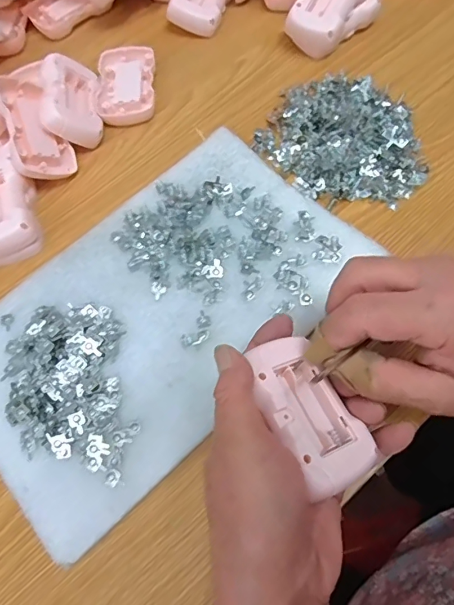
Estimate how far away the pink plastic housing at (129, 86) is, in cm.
43.6
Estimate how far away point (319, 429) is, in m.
0.24
